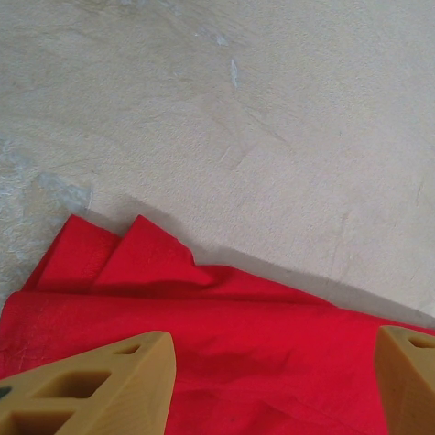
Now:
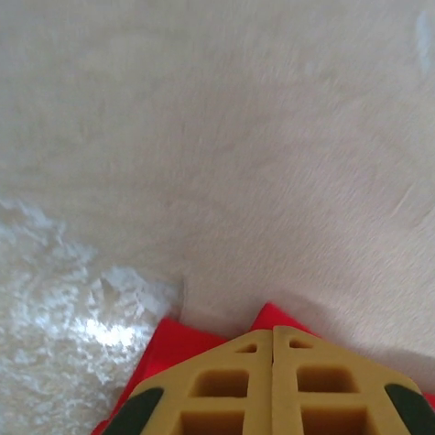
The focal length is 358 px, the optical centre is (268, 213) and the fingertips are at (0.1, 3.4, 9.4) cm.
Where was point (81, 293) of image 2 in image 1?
[14, 190]
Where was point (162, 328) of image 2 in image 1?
[69, 223]
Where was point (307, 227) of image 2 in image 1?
[171, 162]
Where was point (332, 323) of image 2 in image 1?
[186, 225]
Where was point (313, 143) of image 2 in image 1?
[176, 114]
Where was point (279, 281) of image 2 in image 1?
[154, 194]
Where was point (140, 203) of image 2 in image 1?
[67, 133]
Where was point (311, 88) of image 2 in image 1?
[176, 84]
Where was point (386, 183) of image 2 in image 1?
[216, 143]
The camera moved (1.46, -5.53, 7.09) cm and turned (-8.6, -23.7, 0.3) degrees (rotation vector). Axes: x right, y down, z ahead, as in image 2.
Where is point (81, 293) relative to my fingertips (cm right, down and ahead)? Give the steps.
Same point in image 1: (14, 190)
Lens distortion: small
Without the rotation = (14, 190) rotated by (8.6, 23.7, -0.3) degrees = (192, 144)
Shift in y = 144 - 293 = -149 px
Pixels from centre = 144 - 213 = -69 px
Depth = (focal length · move down - pixels from centre · move ahead) / shift = (358 · (-5.53) - (-69) · 7.09) / (-149) = (-1979.74 - (-489.21)) / (-149) = -1490.53 / (-149) = 10.0 cm
Right of the camera = (x - centre x) · depth / focal length = (81 - 268) · 10.0 / 358 = -5.2 cm
Down from the camera = (y - centre y) · depth / focal length = (293 - 213) · 10.0 / 358 = 2.2 cm
Offset = (right, down, depth) - fingertips = (-5.2, 2.2, 10.0) - (0.1, 3.4, 9.4) = (-5.3, -1.2, 0.6) cm
Between the fingers? no
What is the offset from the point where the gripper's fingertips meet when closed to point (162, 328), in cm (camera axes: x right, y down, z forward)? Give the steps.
Same point in image 1: (69, 223)
Lens distortion: small
Without the rotation = (69, 223) rotated by (8.6, 23.7, -0.3) degrees = (234, 171)
Shift in y = 171 - 328 = -157 px
Pixels from centre = 171 - 213 = -42 px
Depth = (focal length · move down - pixels from centre · move ahead) / shift = (358 · (-5.53) - (-42) · 7.09) / (-157) = (-1979.74 - (-297.78)) / (-157) = -1681.96 / (-157) = 10.7 cm
Right of the camera = (x - centre x) · depth / focal length = (162 - 268) · 10.7 / 358 = -3.2 cm
Down from the camera = (y - centre y) · depth / focal length = (328 - 213) · 10.7 / 358 = 3.4 cm
Offset = (right, down, depth) - fingertips = (-3.2, 3.4, 10.7) - (0.1, 3.4, 9.4) = (-3.3, 0.0, 1.3) cm
Between the fingers? maybe
